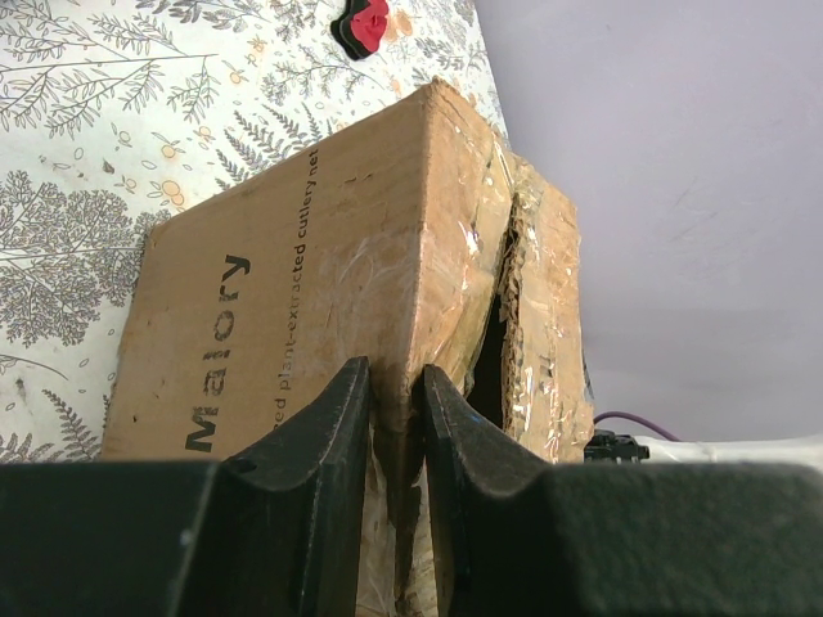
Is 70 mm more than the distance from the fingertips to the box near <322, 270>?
Yes

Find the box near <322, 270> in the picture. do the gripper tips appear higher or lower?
Lower

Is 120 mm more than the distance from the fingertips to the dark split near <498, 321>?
Yes

